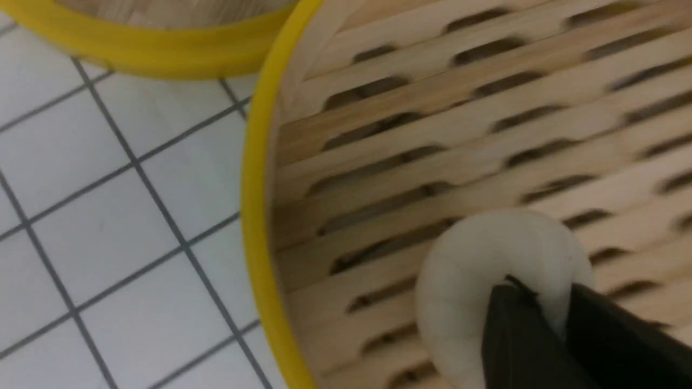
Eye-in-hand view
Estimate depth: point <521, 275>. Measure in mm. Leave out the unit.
113

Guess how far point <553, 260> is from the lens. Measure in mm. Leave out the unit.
111

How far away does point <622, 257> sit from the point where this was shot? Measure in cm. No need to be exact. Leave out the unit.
18

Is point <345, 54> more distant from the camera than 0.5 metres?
nope

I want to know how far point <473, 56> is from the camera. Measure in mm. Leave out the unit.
194

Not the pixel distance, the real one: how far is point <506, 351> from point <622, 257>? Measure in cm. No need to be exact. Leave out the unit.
11

